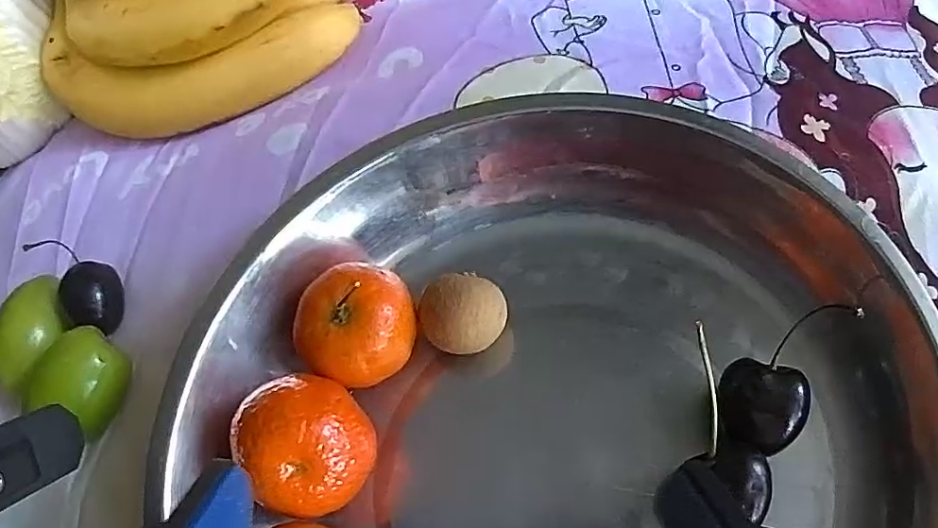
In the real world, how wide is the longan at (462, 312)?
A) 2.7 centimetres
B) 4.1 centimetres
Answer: A
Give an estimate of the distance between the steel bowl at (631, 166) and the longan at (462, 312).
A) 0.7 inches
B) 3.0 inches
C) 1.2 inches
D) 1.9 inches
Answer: B
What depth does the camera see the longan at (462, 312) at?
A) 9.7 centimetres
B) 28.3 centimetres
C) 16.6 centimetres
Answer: C
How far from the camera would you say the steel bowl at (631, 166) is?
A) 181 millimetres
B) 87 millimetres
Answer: A
